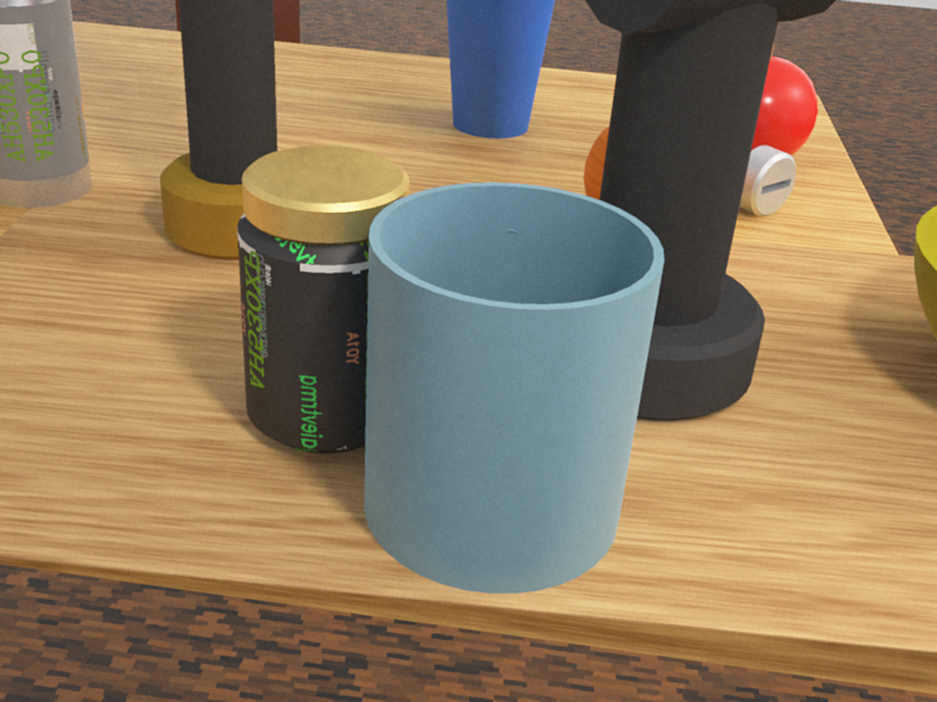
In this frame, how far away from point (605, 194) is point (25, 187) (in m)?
0.319

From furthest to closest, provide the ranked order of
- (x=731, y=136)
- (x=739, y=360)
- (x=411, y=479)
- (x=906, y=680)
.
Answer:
(x=739, y=360)
(x=731, y=136)
(x=906, y=680)
(x=411, y=479)

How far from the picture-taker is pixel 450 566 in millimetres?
341

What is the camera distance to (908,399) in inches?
18.15

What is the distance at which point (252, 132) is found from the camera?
1.691 feet

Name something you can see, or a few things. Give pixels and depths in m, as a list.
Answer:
- jar (310,291): 0.360 m

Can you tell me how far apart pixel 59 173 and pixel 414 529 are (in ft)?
1.106

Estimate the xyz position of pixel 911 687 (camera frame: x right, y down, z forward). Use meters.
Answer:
(0.146, 0.111, 0.357)

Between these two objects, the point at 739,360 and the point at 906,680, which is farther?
the point at 739,360

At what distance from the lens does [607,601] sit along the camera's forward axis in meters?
0.344

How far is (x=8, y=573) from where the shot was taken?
1.373 m

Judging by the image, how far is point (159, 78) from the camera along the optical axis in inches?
30.47

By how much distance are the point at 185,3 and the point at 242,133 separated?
63 mm

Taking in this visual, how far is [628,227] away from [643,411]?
0.341ft

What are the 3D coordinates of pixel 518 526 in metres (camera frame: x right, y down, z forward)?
(0.015, 0.054, 0.330)

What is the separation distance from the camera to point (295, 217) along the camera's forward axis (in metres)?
0.350

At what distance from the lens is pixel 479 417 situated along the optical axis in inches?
12.22

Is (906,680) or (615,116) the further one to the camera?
(615,116)
